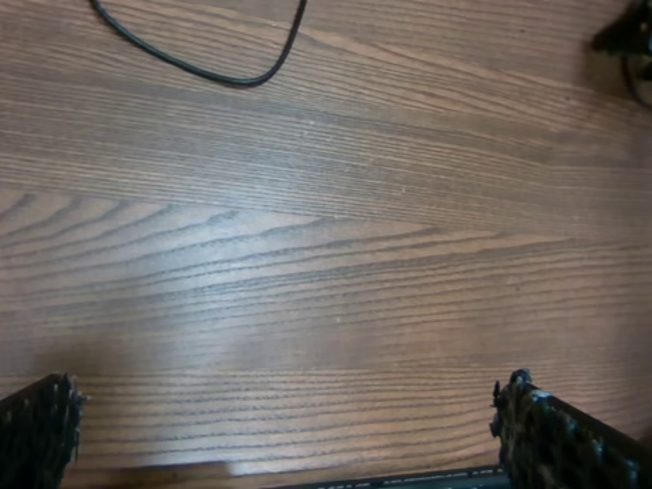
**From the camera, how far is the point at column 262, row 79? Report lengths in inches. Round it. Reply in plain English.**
14 inches from the camera.

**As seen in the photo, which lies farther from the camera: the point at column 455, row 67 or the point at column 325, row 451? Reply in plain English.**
Probably the point at column 455, row 67.

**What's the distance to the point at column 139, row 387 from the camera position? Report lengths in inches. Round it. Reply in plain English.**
Close to 12 inches.

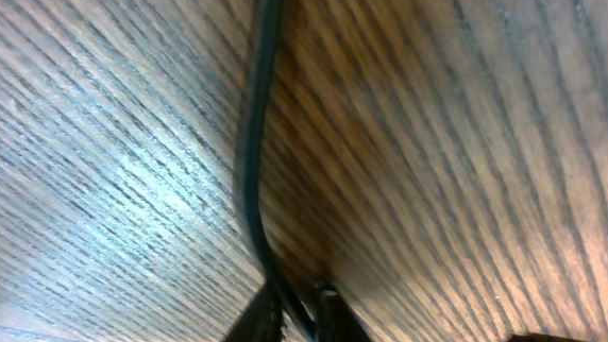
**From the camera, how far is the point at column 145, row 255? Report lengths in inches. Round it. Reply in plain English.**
3 inches from the camera.

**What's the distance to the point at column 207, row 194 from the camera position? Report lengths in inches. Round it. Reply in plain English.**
Close to 3 inches.

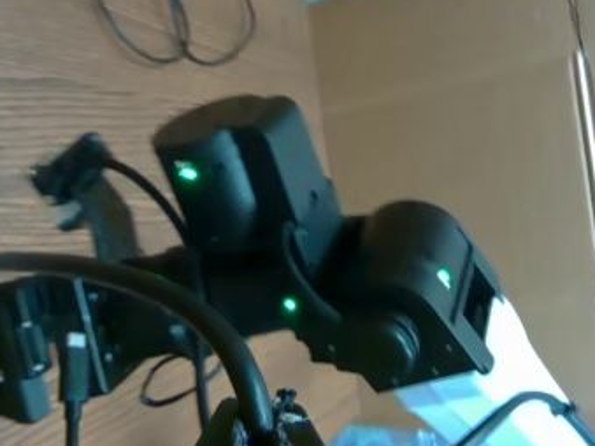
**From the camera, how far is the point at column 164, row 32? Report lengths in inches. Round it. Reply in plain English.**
28 inches from the camera.

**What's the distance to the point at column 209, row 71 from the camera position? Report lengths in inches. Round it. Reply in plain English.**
Close to 31 inches.

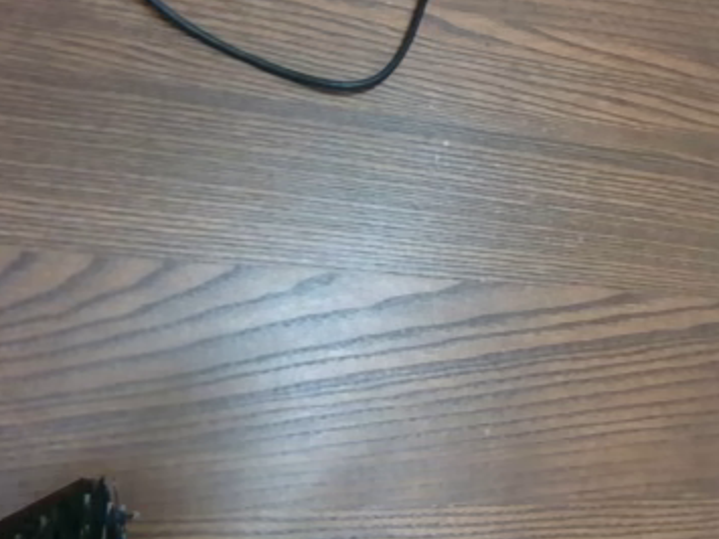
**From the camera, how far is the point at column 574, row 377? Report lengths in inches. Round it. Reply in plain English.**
14 inches from the camera.

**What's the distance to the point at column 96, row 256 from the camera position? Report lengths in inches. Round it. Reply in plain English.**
Close to 13 inches.

